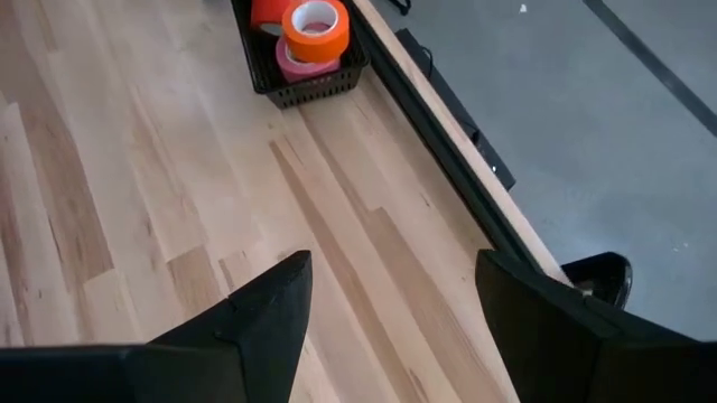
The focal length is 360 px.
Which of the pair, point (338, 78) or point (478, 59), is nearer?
point (338, 78)

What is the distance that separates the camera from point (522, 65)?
142.4cm

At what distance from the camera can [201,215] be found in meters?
0.352

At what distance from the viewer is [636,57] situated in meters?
1.435

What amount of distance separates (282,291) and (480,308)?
28.2 centimetres

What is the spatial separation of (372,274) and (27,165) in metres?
0.373

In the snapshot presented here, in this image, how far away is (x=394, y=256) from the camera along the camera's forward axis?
33.7 cm

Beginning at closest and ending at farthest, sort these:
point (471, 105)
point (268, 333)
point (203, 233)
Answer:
1. point (268, 333)
2. point (203, 233)
3. point (471, 105)

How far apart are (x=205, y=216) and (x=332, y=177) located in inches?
5.08

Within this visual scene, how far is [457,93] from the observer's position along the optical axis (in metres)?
1.380

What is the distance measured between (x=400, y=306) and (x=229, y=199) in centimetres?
19.4

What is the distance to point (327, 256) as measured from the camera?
337 mm

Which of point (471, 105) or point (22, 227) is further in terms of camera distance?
point (471, 105)

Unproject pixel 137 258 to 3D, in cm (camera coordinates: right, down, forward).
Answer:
(-21.4, 5.3, 33.8)

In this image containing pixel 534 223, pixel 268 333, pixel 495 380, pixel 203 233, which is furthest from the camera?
pixel 534 223

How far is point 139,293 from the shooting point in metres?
0.327

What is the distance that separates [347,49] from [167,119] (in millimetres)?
208

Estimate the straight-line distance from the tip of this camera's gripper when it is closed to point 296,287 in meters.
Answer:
0.036

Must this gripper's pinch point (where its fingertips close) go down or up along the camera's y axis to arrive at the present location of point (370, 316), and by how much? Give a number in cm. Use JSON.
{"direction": "down", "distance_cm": 8.3}

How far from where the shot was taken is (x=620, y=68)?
141.7cm

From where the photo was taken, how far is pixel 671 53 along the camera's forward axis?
1438 millimetres

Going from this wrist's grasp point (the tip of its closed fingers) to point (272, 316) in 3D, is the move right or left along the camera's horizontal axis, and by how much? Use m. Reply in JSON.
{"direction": "left", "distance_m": 0.028}

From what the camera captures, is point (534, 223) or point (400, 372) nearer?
point (400, 372)

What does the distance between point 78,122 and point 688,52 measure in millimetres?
1988

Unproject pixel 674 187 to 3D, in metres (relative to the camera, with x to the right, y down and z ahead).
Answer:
(1.077, -0.049, 1.241)

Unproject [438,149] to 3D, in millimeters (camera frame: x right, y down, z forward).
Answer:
(73, -52, 357)

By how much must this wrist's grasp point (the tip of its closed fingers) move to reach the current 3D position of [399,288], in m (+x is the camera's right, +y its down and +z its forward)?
(0.021, 0.060, 0.218)
